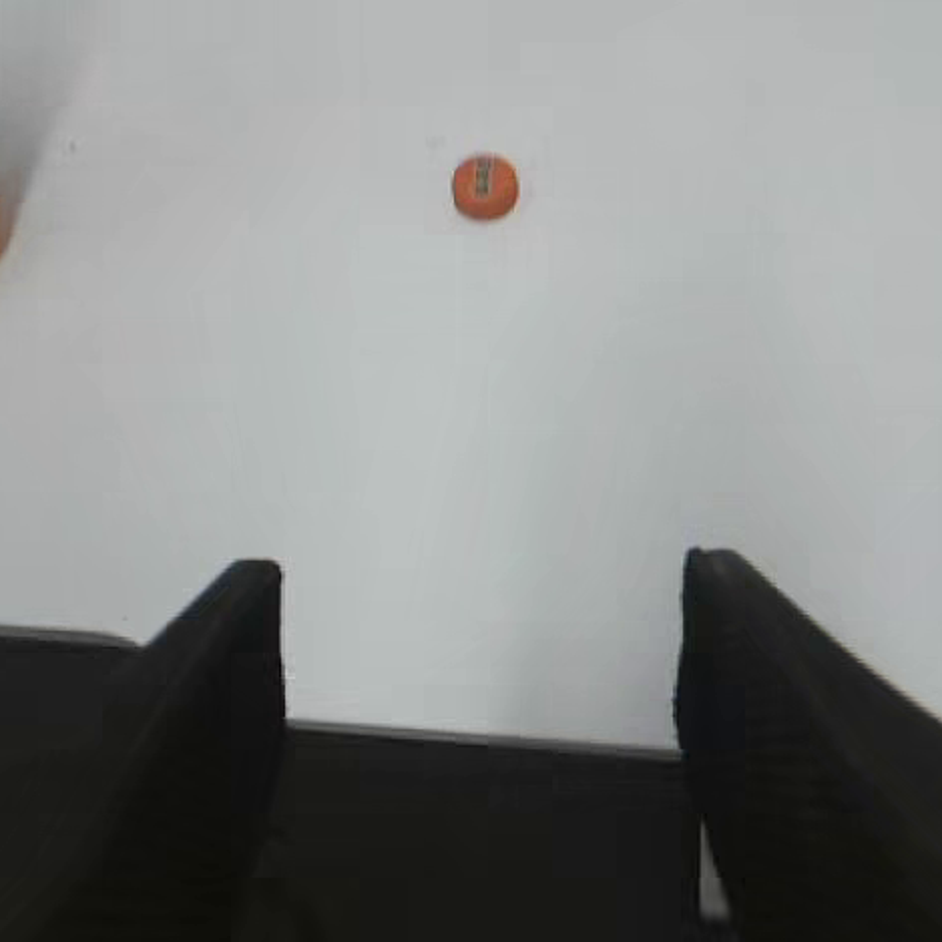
Width-wise, the orange cap seen at (485, 183) comes in at 2.6 centimetres.
From the lens, the orange cap seen at (485, 183) is about 39.7 centimetres away.
